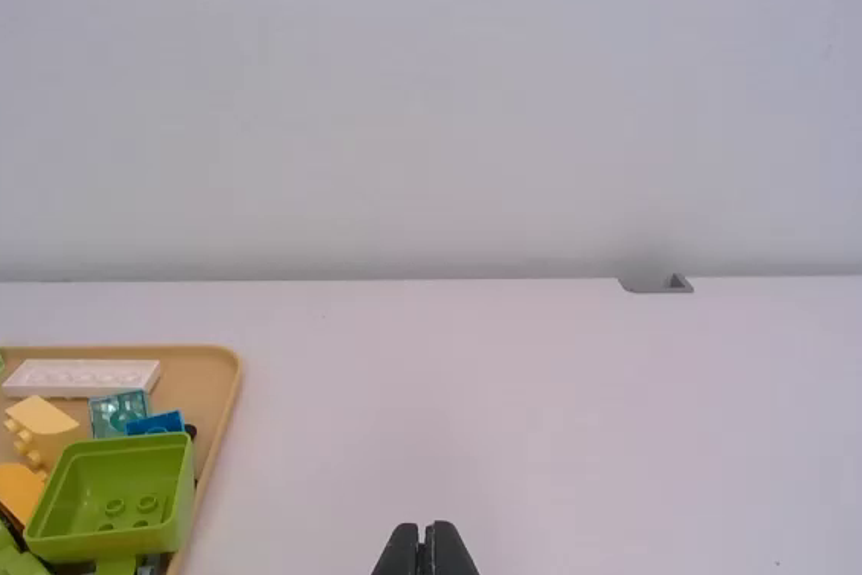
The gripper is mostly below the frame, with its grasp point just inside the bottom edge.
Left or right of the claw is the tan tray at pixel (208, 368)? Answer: left
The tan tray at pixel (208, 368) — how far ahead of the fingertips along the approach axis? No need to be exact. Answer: approx. 316 millimetres
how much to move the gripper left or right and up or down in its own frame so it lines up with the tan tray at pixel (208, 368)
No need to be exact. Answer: 155 millimetres to the left, 140 millimetres down
